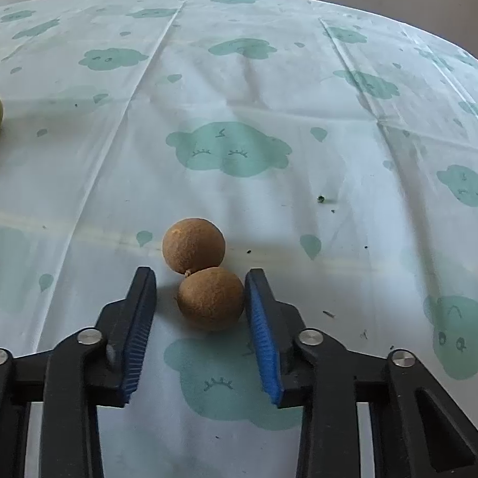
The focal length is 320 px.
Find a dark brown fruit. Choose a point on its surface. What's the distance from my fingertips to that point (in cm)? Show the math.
Where the fingertips would meet: pixel (200, 282), depth ≈ 12.9 cm
Dark brown fruit: pixel (192, 244), depth ≈ 11.6 cm
Forward = object depth - fingertip depth = 11.6 - 12.9 = -1.3 cm
Right of the fingertips ≈ -0.3 cm
Down from the fingertips ≈ -1.8 cm
Straight-line distance = √(forward² + right² + down²) = √((-1.3)² + (-0.3)² + (-1.8)²) = 2.2 cm
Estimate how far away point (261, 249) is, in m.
0.136
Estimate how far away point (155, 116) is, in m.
0.196
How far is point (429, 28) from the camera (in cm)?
64.2
